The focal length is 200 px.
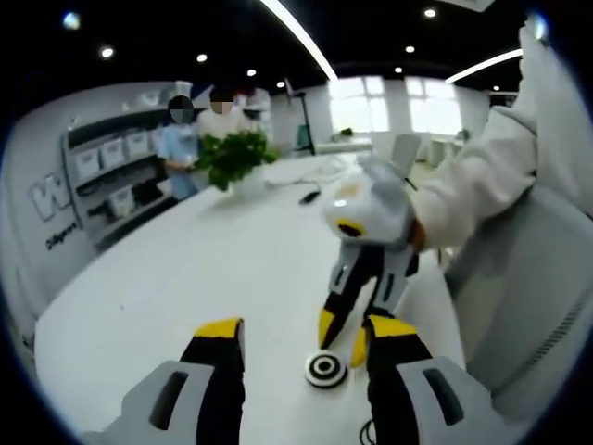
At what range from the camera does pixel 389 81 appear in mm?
3498

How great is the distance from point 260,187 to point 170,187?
1.990 m

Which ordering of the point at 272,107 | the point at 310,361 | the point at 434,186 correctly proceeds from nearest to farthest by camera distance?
the point at 310,361
the point at 434,186
the point at 272,107

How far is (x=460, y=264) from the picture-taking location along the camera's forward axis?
9.10 inches

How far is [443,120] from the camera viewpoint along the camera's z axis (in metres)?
3.406

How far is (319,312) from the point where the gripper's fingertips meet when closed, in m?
0.146

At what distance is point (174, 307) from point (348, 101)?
17.106 feet

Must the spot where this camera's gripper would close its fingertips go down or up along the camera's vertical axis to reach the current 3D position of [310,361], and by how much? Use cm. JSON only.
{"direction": "down", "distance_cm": 7.5}

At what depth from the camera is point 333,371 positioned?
15.3cm

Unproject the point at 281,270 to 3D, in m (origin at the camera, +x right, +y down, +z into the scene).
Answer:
(-0.036, 0.075, 0.347)

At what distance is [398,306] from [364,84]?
17.255 feet

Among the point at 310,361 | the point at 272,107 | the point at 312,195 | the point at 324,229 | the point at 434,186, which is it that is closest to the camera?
the point at 310,361

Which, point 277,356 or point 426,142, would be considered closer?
point 277,356

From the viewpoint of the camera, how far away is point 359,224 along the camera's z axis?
0.153m

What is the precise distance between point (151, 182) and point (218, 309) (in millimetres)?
2545

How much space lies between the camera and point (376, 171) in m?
0.139

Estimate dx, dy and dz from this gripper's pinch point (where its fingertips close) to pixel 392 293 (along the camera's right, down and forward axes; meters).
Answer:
(0.079, 0.000, 0.043)

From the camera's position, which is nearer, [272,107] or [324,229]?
[324,229]

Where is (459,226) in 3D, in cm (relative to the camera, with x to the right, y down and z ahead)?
(18.6, -0.2, 17.8)

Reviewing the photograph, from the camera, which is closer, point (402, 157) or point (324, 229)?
point (324, 229)

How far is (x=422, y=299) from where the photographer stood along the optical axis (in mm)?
226

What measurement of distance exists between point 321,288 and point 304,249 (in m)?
0.120

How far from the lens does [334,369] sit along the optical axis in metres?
0.155

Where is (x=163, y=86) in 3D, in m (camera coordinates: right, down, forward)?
(-2.064, -2.123, 1.824)

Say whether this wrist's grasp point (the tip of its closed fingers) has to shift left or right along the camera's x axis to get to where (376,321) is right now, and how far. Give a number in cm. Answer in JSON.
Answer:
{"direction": "right", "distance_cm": 3.7}

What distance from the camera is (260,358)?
0.635 ft

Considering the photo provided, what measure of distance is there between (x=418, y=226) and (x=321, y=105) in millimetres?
5209
